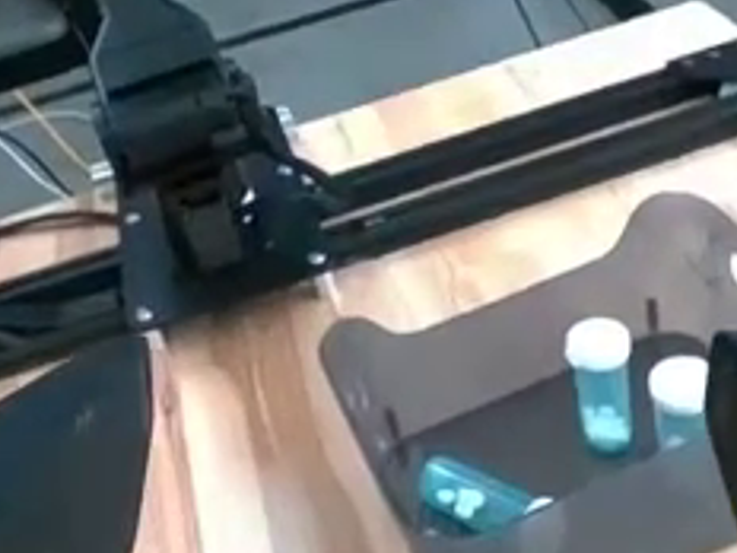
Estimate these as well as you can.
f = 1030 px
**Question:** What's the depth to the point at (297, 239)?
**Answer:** 61.3 cm

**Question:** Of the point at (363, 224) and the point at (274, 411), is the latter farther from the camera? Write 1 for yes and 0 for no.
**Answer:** 0

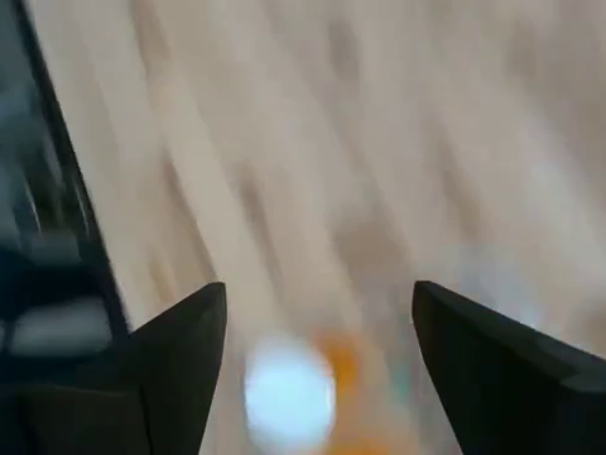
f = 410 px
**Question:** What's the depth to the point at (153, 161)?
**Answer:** 30.9 cm

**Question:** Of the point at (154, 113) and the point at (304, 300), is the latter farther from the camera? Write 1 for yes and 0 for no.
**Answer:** 0

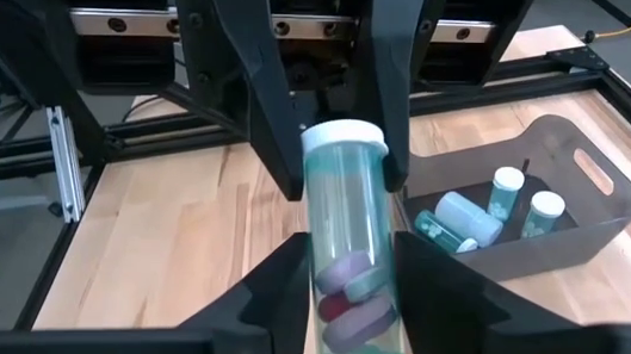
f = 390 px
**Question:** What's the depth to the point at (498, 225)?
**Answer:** 37.1 cm

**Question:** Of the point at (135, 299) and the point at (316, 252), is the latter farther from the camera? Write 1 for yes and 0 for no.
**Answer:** 0

